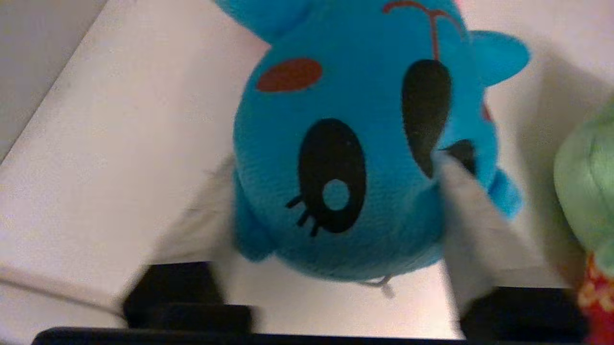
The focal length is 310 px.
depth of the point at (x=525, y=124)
203 mm
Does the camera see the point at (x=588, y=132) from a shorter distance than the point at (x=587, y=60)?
yes
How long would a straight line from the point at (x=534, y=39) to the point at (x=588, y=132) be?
89 mm
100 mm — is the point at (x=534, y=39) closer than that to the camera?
no
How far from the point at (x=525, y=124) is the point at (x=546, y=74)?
48 mm
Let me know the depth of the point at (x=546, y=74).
218 mm
